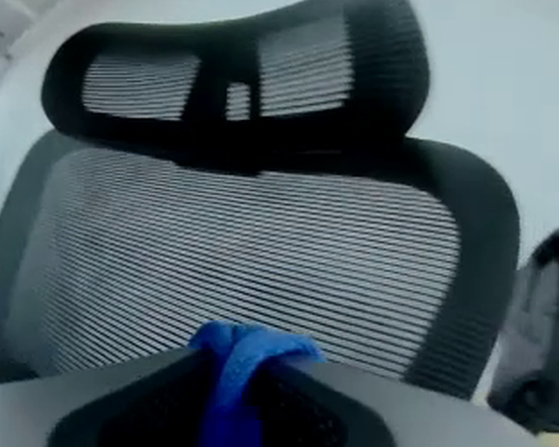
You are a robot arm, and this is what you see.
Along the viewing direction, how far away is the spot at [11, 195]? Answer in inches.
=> 9.2 in
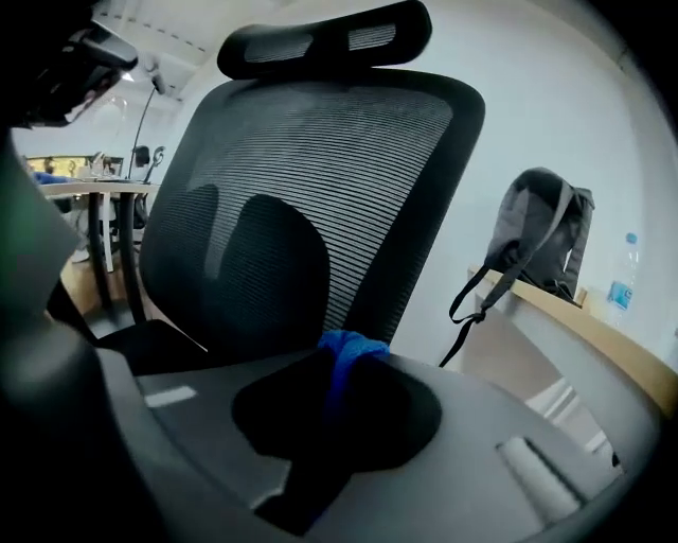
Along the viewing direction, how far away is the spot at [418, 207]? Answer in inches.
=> 5.3 in
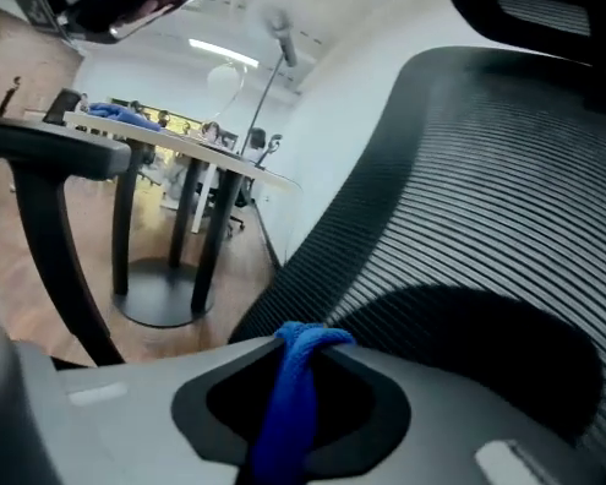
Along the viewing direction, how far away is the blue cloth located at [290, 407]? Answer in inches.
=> 3.2 in
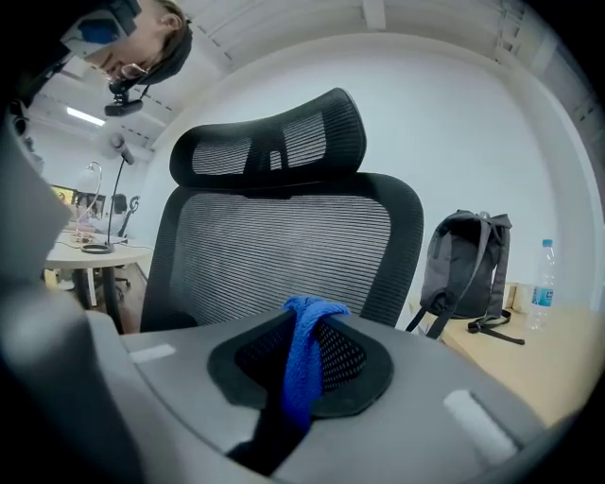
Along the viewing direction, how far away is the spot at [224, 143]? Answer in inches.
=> 8.6 in
